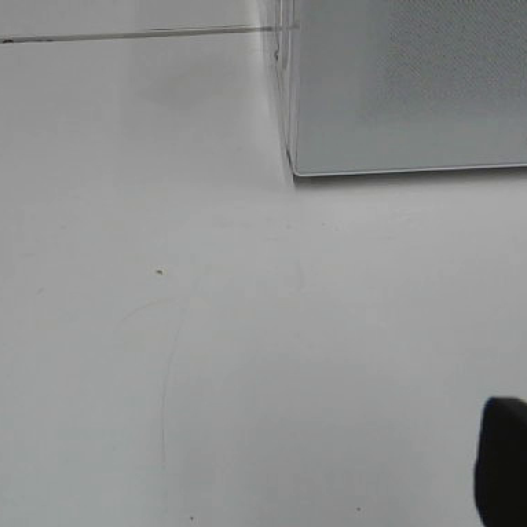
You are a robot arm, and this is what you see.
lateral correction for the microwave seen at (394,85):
Right 11.9cm
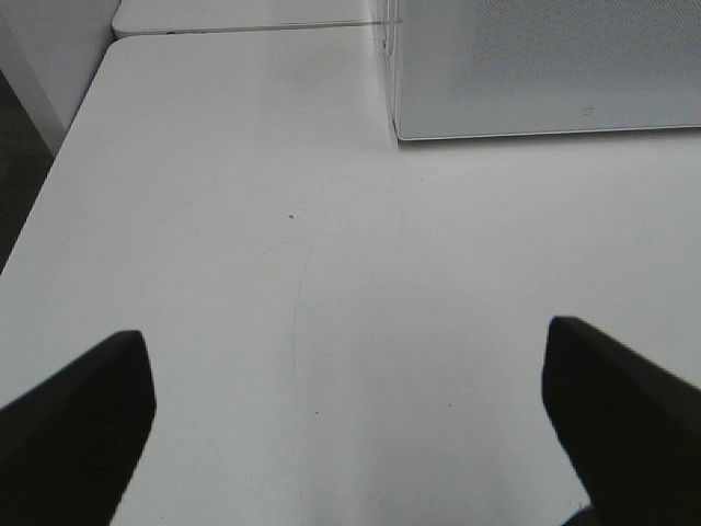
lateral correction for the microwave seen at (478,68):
Right 11.9cm
